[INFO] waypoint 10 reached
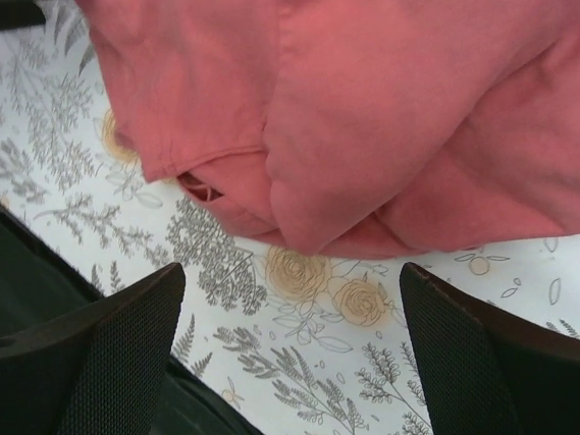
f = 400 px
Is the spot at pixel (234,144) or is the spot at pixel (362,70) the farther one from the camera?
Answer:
The spot at pixel (234,144)
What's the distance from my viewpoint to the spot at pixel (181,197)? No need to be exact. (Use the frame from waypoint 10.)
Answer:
26 centimetres
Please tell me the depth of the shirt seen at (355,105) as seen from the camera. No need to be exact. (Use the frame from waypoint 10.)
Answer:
15 centimetres
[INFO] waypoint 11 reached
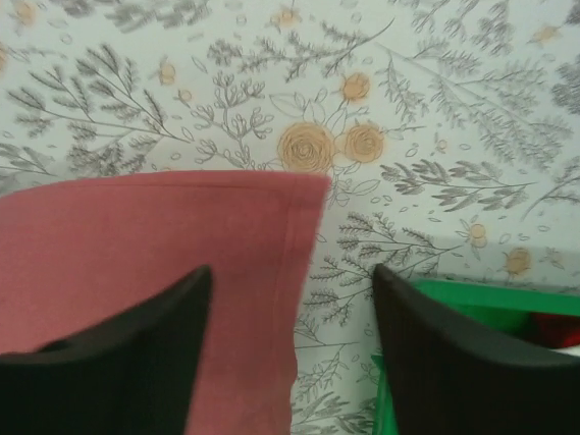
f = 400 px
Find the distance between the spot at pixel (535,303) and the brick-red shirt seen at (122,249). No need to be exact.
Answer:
26 centimetres
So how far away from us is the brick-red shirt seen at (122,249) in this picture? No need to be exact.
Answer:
26 centimetres
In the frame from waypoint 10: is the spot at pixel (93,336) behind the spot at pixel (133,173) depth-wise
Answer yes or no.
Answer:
No
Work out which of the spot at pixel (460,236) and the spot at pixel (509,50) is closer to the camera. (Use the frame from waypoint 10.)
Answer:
The spot at pixel (509,50)
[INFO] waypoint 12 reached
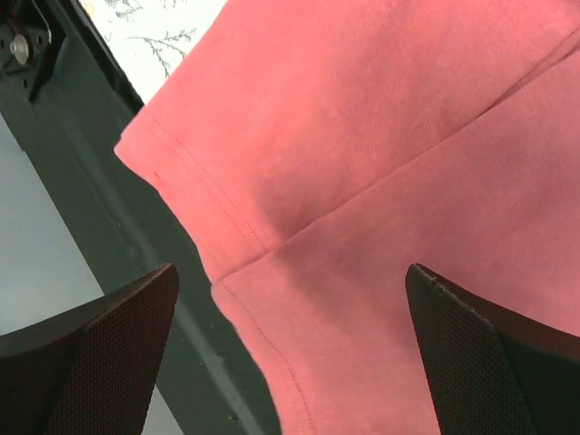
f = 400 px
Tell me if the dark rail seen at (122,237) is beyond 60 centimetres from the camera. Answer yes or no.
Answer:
No
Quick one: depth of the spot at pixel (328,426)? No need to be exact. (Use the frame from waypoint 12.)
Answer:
20 centimetres
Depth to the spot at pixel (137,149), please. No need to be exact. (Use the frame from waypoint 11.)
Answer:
27 centimetres
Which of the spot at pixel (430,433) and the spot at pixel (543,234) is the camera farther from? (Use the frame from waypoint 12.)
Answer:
The spot at pixel (430,433)
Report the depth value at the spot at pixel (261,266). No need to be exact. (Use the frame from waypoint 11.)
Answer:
28 centimetres
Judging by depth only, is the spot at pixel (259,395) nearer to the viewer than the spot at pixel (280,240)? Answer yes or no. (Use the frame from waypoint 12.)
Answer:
No
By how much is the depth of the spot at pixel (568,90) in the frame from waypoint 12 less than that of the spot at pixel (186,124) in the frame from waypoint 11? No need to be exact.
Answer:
15 centimetres
